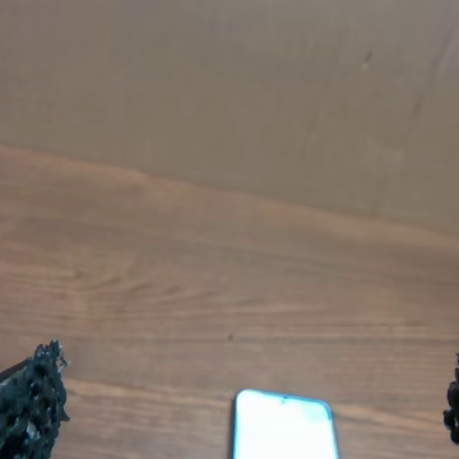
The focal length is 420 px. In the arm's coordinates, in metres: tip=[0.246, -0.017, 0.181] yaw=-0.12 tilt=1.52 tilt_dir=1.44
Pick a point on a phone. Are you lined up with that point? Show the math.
Phone: at (282, 422)
Spot straight below the gripper: below the image
Offset right in the image ~ 0.071 m
Offset up in the image ~ 0.133 m
Image right, in the arm's axes = (cos(yaw), sin(yaw)) = (cos(-0.12), sin(-0.12)) = (0.993, -0.120)
Image up, in the arm's axes = (-sin(yaw), cos(yaw)) = (0.120, 0.993)
Move = offset right * image right + offset up * image up = 0.071 * (0.993, -0.120) + 0.133 * (0.120, 0.993) = (0.086, 0.124) m
Goal = tip + move = (0.246, -0.017) + (0.086, 0.124) = (0.332, 0.107) m
Length of the move = sqrt(0.086**2 + 0.124**2) = 0.151 m
Lined up (within 0.02 m)? 0.151 >= 0.02, so no
